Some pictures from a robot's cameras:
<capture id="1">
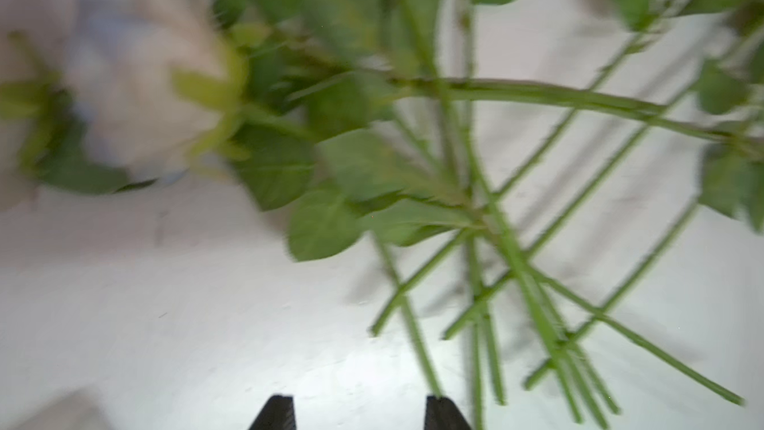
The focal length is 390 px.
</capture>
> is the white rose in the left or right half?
Left
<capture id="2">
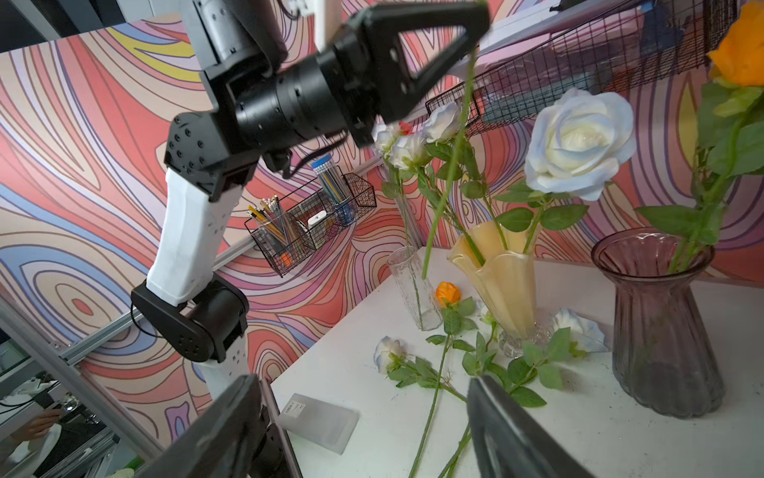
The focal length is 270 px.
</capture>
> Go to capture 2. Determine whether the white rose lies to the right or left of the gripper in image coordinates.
Right
